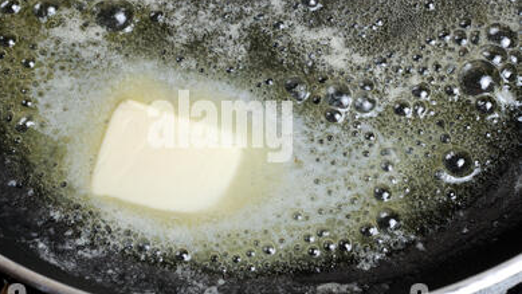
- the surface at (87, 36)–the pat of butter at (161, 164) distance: 0.05 meters
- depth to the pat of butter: 0.35 meters
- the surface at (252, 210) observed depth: 0.35 meters
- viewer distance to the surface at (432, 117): 0.36 meters
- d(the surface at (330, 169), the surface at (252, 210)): 0.03 meters
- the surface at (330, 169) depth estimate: 0.35 meters
